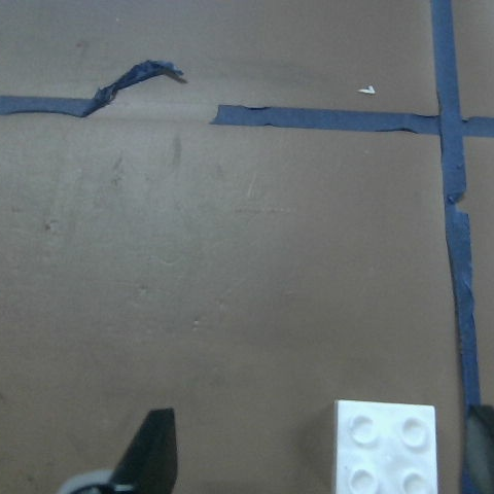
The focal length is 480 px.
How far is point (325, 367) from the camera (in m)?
0.180
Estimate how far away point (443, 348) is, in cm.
18.2
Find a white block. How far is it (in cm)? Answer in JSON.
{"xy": [385, 439], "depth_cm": 15.4}
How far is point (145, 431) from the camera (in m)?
0.131
